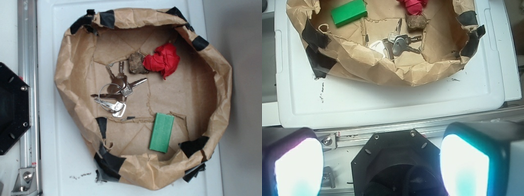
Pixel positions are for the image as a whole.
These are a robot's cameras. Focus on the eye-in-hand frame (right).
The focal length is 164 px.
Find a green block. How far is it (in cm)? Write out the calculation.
Pixel: (348, 12)
Opposite edges: (333, 19), (364, 6)
Size in pixels = √((364 - 333)² + (19 - 6)²) = 34 px
Actual size ≈ 6.1 cm
Depth = focal length × actual size / size in pixels = 164 × 6.1 / 34 = 29.4 cm
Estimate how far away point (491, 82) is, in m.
0.289
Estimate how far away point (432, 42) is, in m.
0.295
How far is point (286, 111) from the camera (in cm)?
28.7
